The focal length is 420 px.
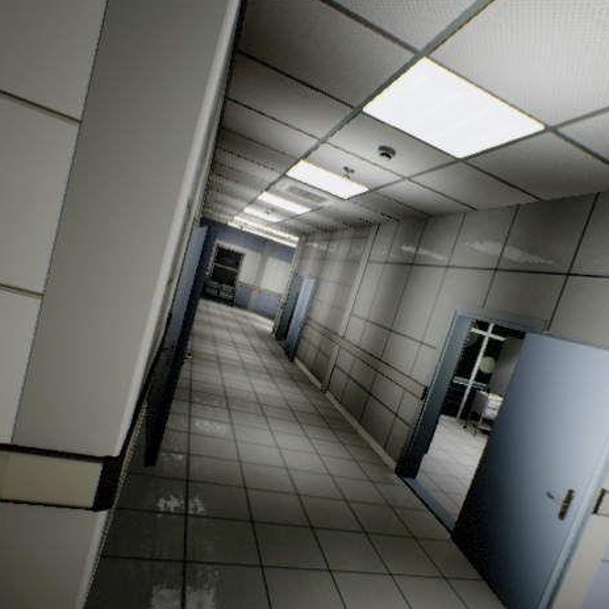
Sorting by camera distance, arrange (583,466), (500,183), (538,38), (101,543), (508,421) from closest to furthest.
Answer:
(538,38), (101,543), (583,466), (508,421), (500,183)

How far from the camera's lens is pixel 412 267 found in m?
6.10

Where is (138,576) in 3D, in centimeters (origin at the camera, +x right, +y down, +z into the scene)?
(-94, 156, 231)

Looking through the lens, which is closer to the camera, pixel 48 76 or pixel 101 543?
pixel 48 76

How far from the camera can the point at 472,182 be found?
163 inches

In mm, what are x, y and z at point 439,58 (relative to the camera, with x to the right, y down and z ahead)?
(773, -1364, 2490)

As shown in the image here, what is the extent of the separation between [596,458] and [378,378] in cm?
364

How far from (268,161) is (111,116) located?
15.9 feet

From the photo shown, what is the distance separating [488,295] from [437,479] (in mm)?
2470

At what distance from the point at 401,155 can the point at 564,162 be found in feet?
4.73

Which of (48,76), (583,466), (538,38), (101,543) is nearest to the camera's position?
(48,76)

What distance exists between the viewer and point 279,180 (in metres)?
6.78

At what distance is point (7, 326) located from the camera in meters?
1.28

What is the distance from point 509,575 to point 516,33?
344cm

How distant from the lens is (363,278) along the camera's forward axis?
304 inches

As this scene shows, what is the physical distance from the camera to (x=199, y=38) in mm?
1299

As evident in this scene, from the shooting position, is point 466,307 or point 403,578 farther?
point 466,307

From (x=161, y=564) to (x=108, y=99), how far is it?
2463 mm

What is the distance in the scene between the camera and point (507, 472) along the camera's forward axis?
3.23m

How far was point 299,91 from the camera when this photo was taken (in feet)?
11.6

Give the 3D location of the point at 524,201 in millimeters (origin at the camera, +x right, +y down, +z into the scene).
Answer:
(2196, -1000, 4191)

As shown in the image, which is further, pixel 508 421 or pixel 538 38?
pixel 508 421

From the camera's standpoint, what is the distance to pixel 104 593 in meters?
2.14
